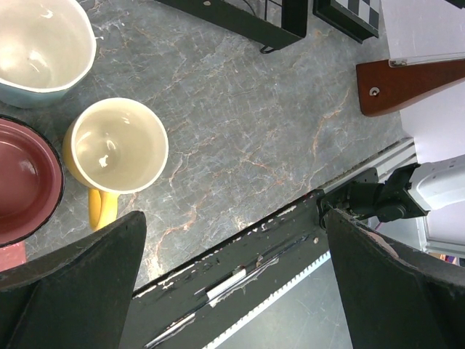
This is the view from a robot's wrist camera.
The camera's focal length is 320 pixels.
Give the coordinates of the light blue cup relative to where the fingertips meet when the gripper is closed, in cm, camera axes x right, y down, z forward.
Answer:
(-19.8, -14.4, 13.9)
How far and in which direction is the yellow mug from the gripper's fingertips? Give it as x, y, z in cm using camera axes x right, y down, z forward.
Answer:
(-13.5, -5.4, 19.8)
